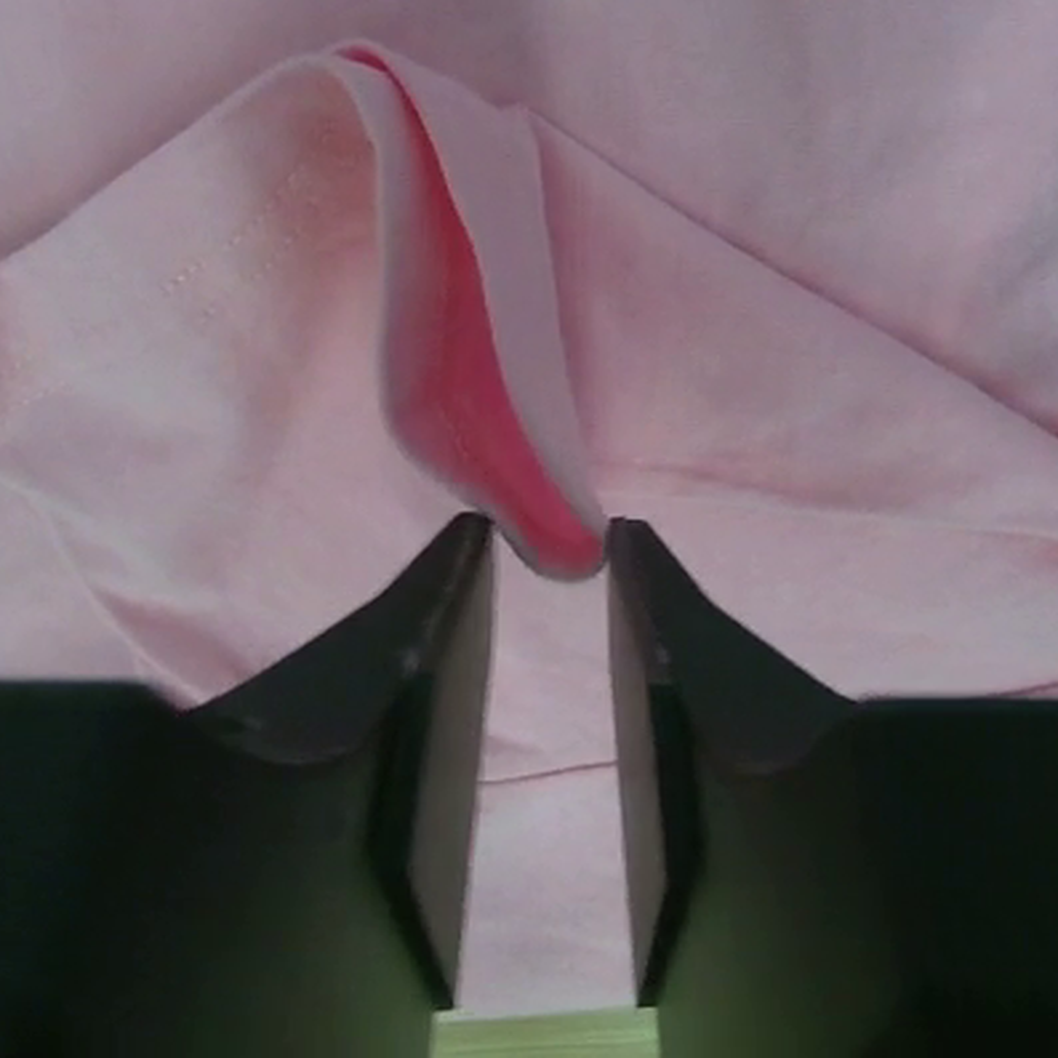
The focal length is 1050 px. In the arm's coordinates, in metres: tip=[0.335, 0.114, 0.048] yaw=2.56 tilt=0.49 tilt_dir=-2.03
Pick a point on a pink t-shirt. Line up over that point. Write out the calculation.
Pink t-shirt: pixel (481, 393)
Spot straight below the gripper: (545, 533)
Offset right in the image ≈ -0.010 m
Offset up in the image ≈ 0.019 m
Image right, in the arm's axes = (cos(yaw), sin(yaw)) = (cos(2.56), sin(2.56)) = (-0.836, 0.549)
Image up, in the arm's axes = (-sin(yaw), cos(yaw)) = (-0.549, -0.836)
Move = offset right · image right + offset up · image up = -0.010 · (-0.836, 0.549) + 0.019 · (-0.549, -0.836) = (-0.002, -0.021) m
Target = tip + move = (0.335, 0.114) + (-0.002, -0.021) = (0.333, 0.093) m
Distance to move = √((-0.002)² + (-0.021)²) = 0.021 m
Lined up already (within 0.02 m)? 0.021 ≥ 0.02, so no
